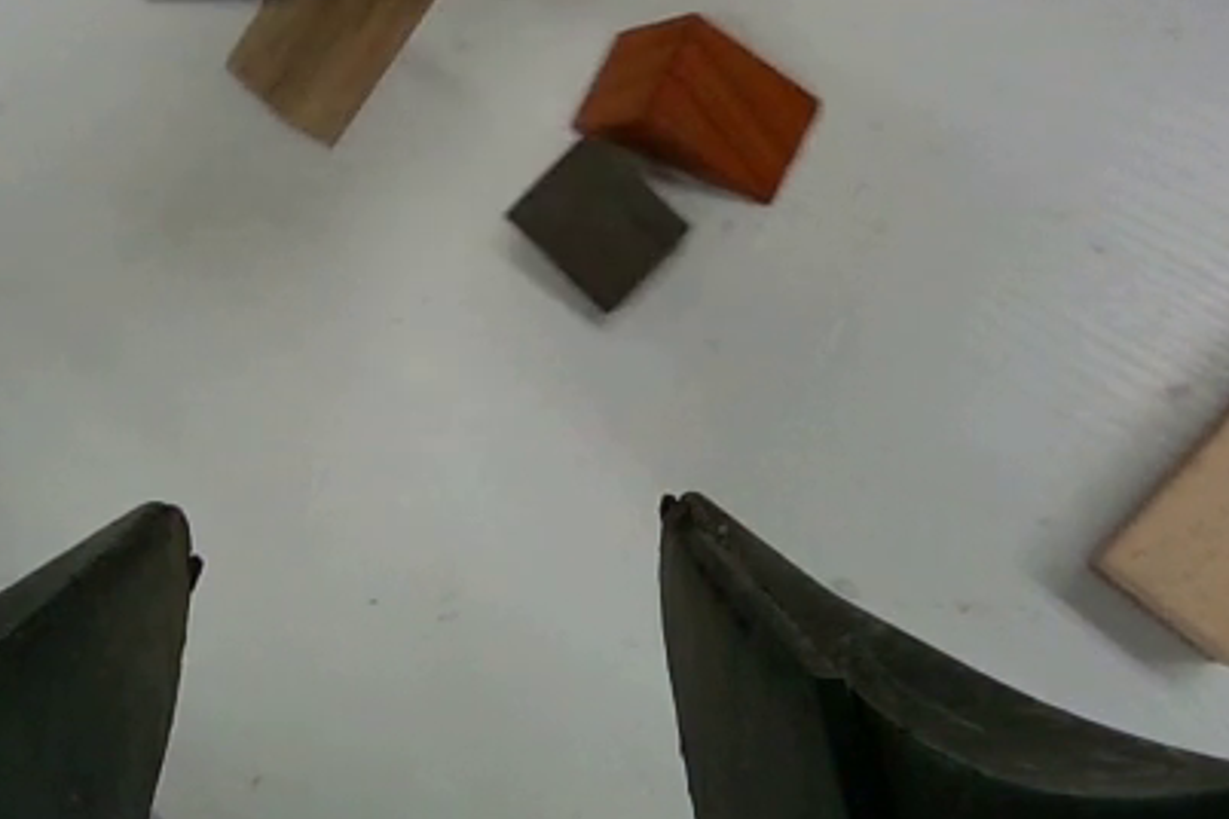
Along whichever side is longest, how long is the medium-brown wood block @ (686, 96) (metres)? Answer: around 0.052 m
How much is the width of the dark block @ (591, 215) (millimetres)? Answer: My estimate is 35 mm.
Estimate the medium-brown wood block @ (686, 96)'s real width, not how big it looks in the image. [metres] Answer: Looks like 0.032 m.
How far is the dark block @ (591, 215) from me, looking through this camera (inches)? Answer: Close to 11.5 in.
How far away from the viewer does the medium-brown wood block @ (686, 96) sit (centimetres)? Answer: Roughly 28.1 cm from the viewpoint.
